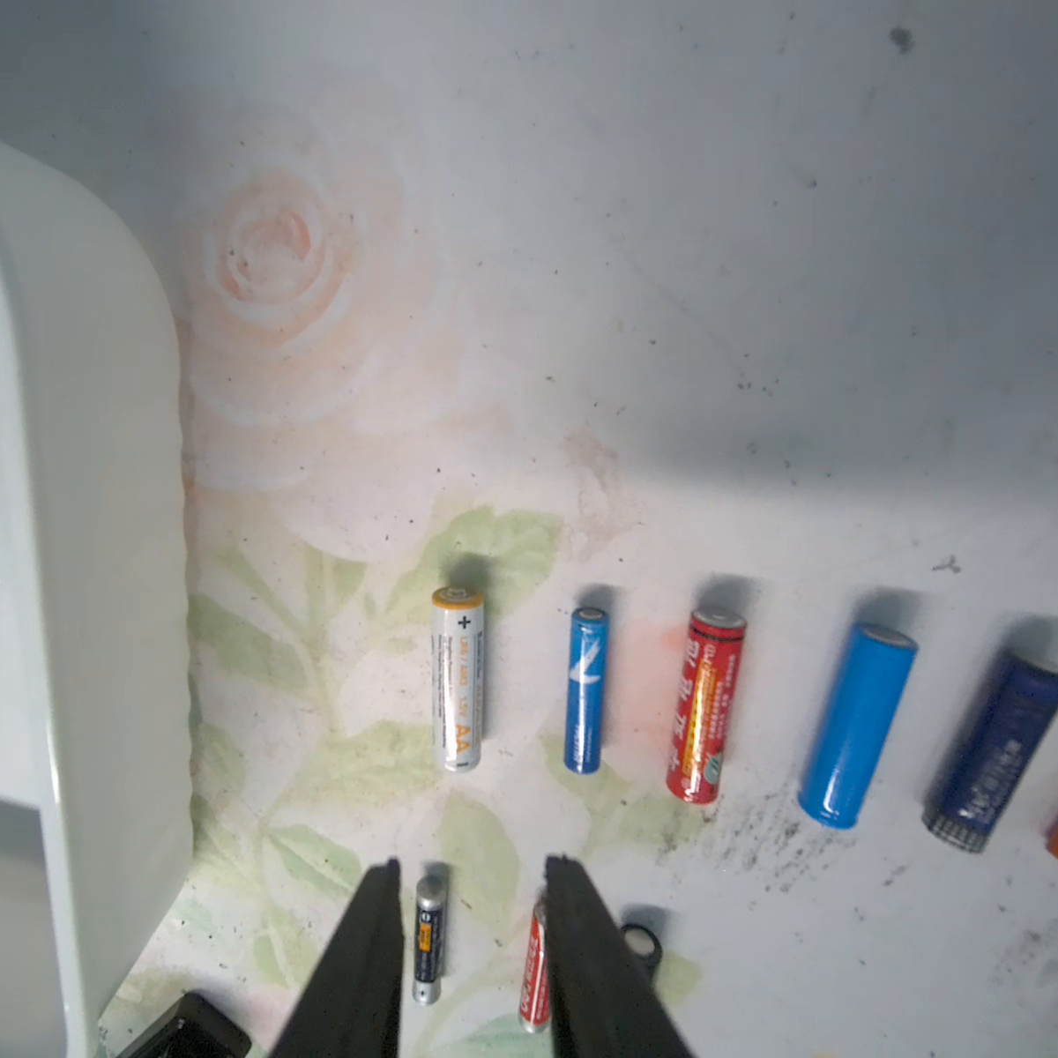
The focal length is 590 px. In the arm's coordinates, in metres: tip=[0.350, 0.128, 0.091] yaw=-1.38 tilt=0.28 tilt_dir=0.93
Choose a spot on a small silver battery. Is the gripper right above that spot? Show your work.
Small silver battery: pixel (459, 607)
Going straight down, the gripper lands at: (512, 660)
Offset right in the picture ≈ -0.014 m
Offset up in the picture ≈ 0.018 m
Picture right, in the arm's axes = (cos(yaw), sin(yaw)) = (cos(-1.38), sin(-1.38)) = (0.190, -0.982)
Picture up, in the arm's axes = (-sin(yaw), cos(yaw)) = (0.982, 0.190)
Move = offset right × picture right + offset up × picture up = -0.014 × (0.190, -0.982) + 0.018 × (0.982, 0.190) = (0.015, 0.017) m
Goal = tip + move = (0.350, 0.128) + (0.015, 0.017) = (0.365, 0.145) m
Distance to move = √(0.015² + 0.017²) = 0.023 m
Lined up (within 0.02 m)? 0.023 ≥ 0.02, so no
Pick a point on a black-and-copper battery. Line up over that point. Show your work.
Black-and-copper battery: pixel (429, 890)
Going straight down, the gripper lands at: (512, 660)
Offset right in the picture ≈ -0.024 m
Offset up in the picture ≈ -0.078 m
Picture right, in the arm's axes = (cos(yaw), sin(yaw)) = (cos(-1.38), sin(-1.38)) = (0.190, -0.982)
Picture up, in the arm's axes = (-sin(yaw), cos(yaw)) = (0.982, 0.190)
Move = offset right × picture right + offset up × picture up = -0.024 × (0.190, -0.982) + (-0.078) × (0.982, 0.190) = (-0.081, 0.009) m
Goal = tip + move = (0.350, 0.128) + (-0.081, 0.009) = (0.269, 0.137) m
Distance to move = √((-0.081)² + 0.009²) = 0.081 m
Lined up to begin with (within 0.02 m)? 0.081 ≥ 0.02, so no
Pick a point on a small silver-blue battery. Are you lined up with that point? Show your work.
Small silver-blue battery: pixel (588, 633)
Going straight down, the gripper lands at: (512, 660)
Offset right in the picture ≈ 0.020 m
Offset up in the picture ≈ 0.012 m
Picture right, in the arm's axes = (cos(yaw), sin(yaw)) = (cos(-1.38), sin(-1.38)) = (0.190, -0.982)
Picture up, in the arm's axes = (-sin(yaw), cos(yaw)) = (0.982, 0.190)
Move = offset right × picture right + offset up × picture up = 0.020 × (0.190, -0.982) + 0.012 × (0.982, 0.190) = (0.016, -0.017) m
Goal = tip + move = (0.350, 0.128) + (0.016, -0.017) = (0.366, 0.111) m
Distance to move = √(0.016² + (-0.017)²) = 0.023 m
Lined up (within 0.02 m)? 0.023 ≥ 0.02, so no
